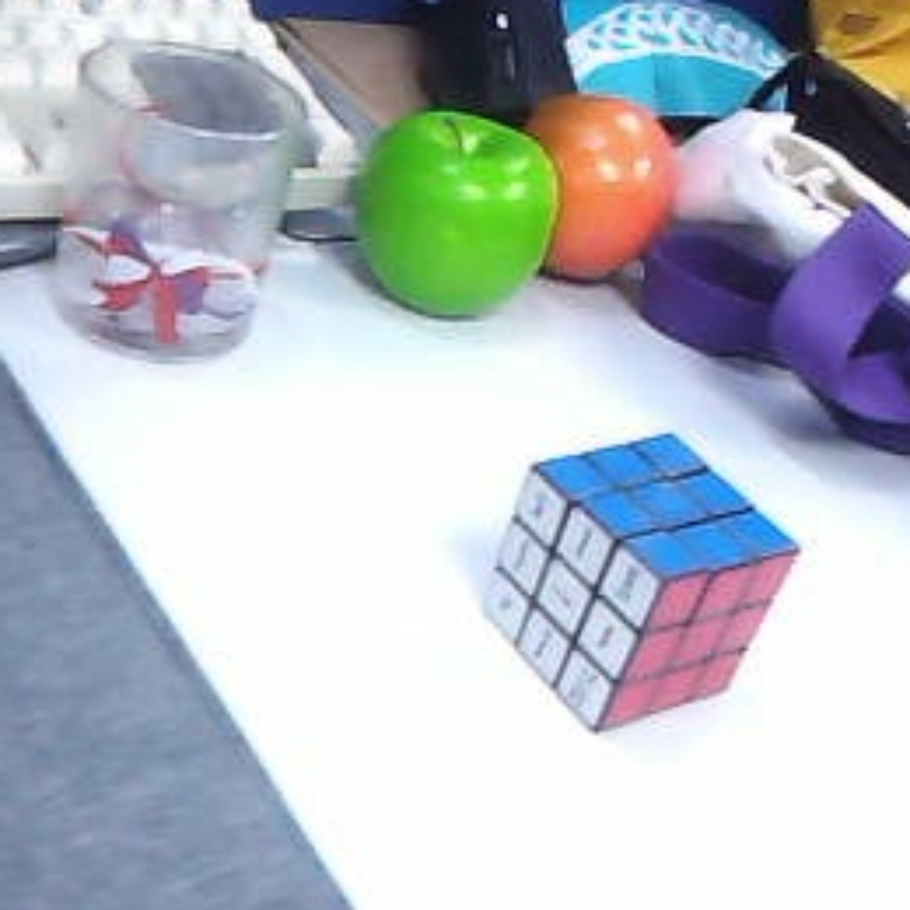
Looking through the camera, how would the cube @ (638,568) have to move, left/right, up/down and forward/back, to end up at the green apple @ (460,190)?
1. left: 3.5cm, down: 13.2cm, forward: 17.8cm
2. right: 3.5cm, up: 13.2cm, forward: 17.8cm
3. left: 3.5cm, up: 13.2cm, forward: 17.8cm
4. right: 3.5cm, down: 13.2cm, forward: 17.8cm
3
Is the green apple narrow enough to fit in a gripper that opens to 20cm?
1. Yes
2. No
1
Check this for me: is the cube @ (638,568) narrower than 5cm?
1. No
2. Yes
1
